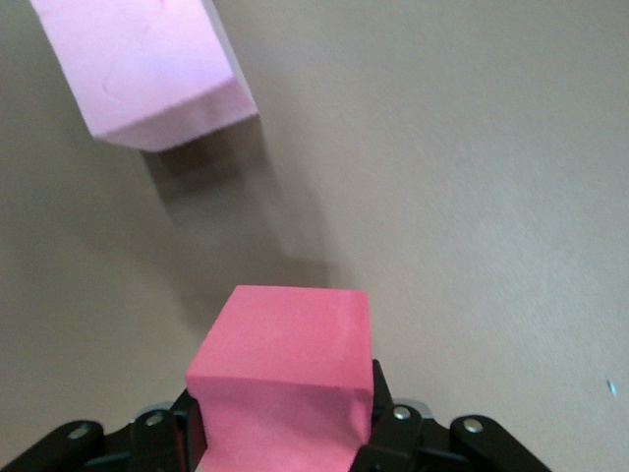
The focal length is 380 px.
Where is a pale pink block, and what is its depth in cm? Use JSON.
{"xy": [153, 81], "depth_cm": 14.2}
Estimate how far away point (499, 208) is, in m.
0.192
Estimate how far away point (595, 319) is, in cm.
19.4
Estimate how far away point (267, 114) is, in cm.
19.9
